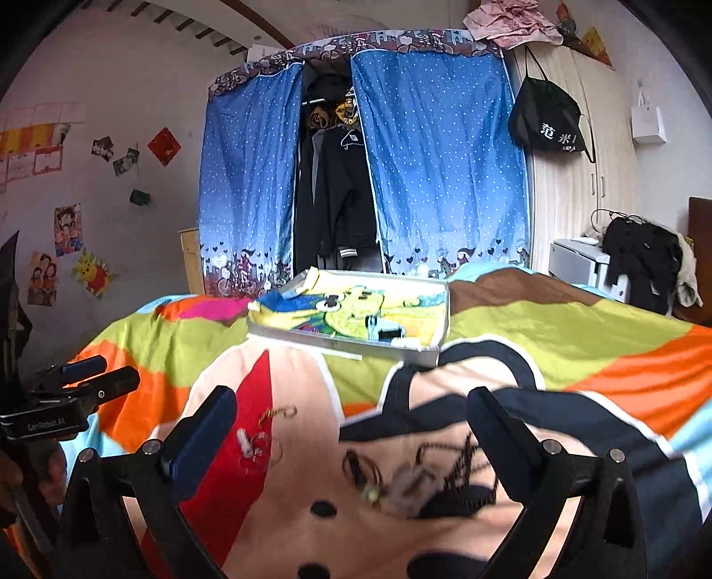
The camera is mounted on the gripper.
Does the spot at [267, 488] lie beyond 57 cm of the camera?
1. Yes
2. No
2.
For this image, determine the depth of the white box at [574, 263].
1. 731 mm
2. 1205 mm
1.
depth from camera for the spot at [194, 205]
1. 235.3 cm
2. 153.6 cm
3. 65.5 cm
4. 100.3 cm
1.
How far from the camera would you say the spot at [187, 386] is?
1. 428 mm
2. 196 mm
1.
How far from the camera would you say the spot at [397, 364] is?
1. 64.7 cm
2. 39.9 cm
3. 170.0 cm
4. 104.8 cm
2.
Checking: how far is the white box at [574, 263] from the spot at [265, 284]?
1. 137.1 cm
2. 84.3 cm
1.
